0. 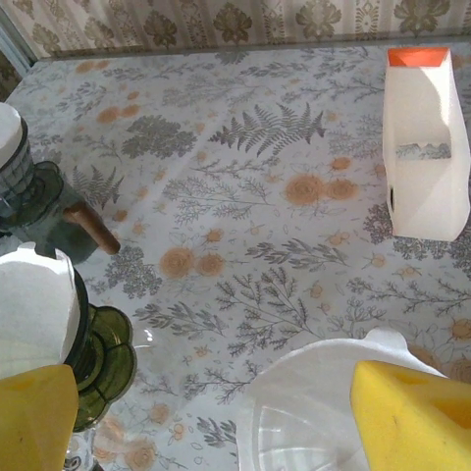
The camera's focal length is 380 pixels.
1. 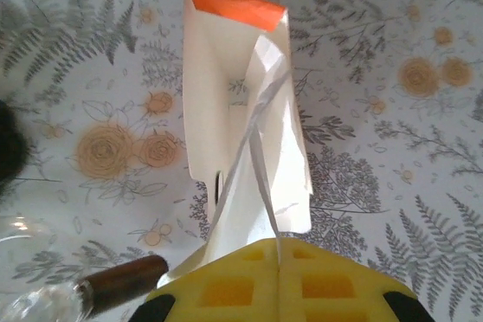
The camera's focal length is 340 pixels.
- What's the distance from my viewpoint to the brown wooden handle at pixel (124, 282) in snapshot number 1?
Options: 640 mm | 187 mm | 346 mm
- 187 mm
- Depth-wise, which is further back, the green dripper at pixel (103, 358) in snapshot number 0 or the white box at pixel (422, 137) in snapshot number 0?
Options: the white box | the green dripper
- the white box
